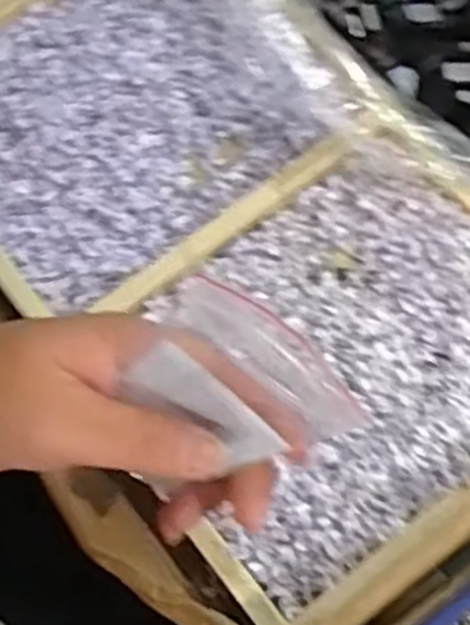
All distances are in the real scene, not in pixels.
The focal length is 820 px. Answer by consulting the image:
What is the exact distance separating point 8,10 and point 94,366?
9.28 inches

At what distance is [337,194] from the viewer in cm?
38.7

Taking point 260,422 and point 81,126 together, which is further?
point 81,126

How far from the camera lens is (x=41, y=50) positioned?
1.339 ft

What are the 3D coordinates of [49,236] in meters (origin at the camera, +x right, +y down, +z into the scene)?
(-0.084, -0.034, 0.385)

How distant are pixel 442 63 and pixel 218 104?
11.7 centimetres

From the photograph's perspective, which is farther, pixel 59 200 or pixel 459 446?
pixel 59 200

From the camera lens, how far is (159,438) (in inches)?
10.18

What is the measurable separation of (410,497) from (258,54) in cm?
21.8

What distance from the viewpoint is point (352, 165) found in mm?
390

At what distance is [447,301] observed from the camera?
0.359 meters

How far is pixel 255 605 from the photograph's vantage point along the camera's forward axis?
320mm

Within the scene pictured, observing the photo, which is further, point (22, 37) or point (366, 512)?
point (22, 37)

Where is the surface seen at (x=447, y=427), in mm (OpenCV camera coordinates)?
(89, 48, 338)

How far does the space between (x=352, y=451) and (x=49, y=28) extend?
252 millimetres

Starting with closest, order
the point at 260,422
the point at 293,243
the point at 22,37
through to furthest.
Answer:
the point at 260,422 → the point at 293,243 → the point at 22,37

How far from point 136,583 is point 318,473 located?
0.284ft

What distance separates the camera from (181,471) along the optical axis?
0.261 meters

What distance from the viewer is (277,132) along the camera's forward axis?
1.311 ft

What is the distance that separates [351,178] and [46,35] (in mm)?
164

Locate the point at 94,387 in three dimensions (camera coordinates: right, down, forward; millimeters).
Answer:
(-45, 24, 263)

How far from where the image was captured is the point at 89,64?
0.395 metres

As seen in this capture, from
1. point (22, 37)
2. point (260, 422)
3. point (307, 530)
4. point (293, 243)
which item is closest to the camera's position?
point (260, 422)
